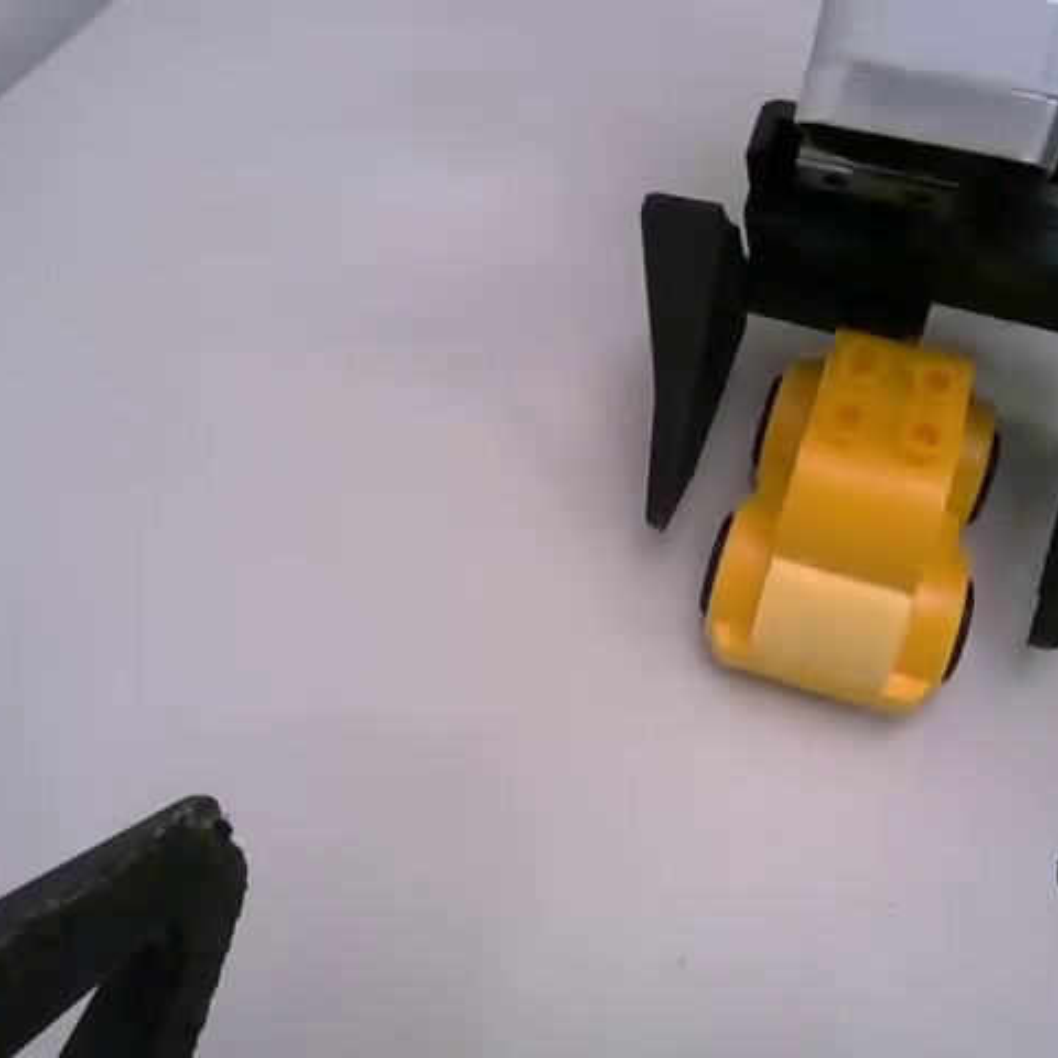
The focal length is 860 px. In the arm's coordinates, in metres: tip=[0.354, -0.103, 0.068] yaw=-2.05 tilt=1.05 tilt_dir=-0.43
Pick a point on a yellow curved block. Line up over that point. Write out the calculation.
Yellow curved block: pixel (840, 585)
Where the gripper would land: (693, 973)
Offset right in the image ≈ 0.036 m
Offset up in the image ≈ 0.073 m
Image right, in the arm's axes = (cos(yaw), sin(yaw)) = (cos(-2.05), sin(-2.05)) = (-0.461, -0.887)
Image up, in the arm's axes = (-sin(yaw), cos(yaw)) = (0.887, -0.461)
Move = offset right · image right + offset up · image up = 0.036 · (-0.461, -0.887) + 0.073 · (0.887, -0.461) = (0.048, -0.066) m
Target = tip + move = (0.354, -0.103) + (0.048, -0.066) = (0.402, -0.169) m
Distance to move = √(0.048² + (-0.066)²) = 0.082 m
Lined up before moving (within 0.02 m)? 0.082 ≥ 0.02, so no
